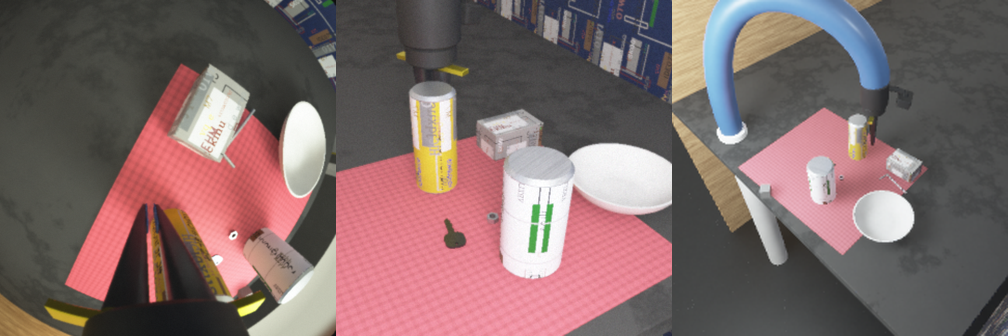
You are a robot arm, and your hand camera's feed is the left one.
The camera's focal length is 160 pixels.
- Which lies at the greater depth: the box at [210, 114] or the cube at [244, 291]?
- The cube.
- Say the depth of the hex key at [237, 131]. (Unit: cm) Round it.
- 18cm.
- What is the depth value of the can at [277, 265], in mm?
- 149mm.
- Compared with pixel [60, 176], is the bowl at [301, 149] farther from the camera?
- Yes.
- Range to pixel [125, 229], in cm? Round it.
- 19cm.
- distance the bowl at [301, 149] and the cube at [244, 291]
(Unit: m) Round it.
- 0.31m.
